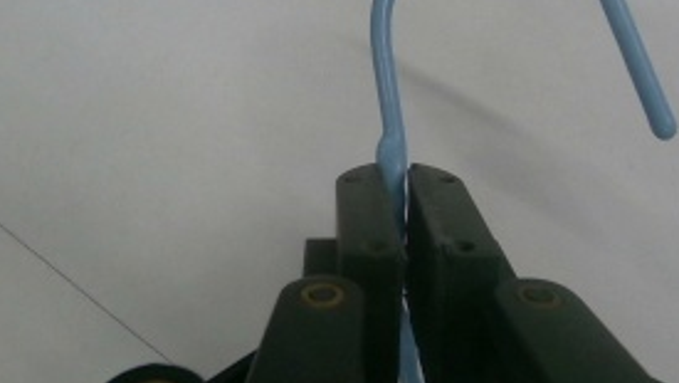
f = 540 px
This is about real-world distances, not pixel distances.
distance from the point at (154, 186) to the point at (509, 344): 0.121 m
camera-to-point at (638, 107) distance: 0.155 m
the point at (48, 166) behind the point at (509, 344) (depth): 0.097 m
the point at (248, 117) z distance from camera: 0.159 m
